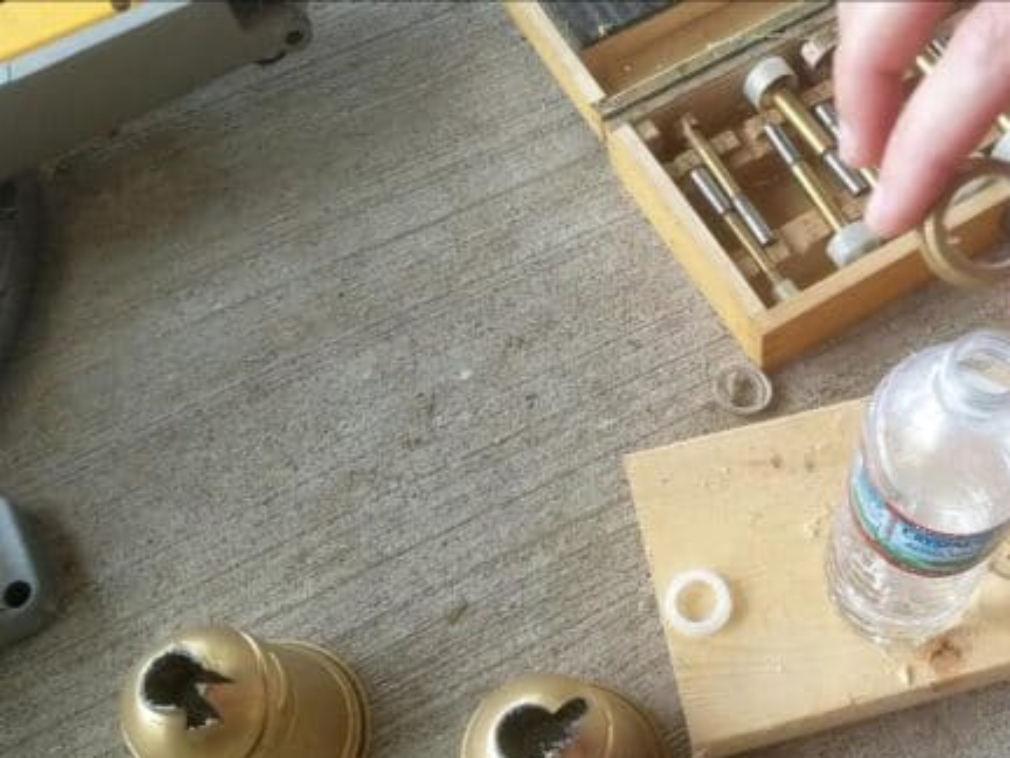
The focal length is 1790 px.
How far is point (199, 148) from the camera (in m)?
1.141
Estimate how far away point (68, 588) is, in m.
1.014
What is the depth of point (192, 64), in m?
1.048
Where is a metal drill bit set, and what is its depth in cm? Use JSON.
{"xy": [826, 195], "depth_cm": 105.6}
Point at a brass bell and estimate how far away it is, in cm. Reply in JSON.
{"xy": [246, 733], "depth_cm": 86.7}
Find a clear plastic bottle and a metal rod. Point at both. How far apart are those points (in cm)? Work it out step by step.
Clear plastic bottle: at (936, 485), depth ≈ 86.2 cm
Metal rod: at (725, 181), depth ≈ 105.4 cm
Gap across the image ≈ 20.5 cm
Depth gap = 105.4 - 86.2 = 19.2 cm
Distance = sqrt(gap across the image^2 + depth gap^2) = sqrt(20.5^2 + 19.2^2) = 28.1 cm
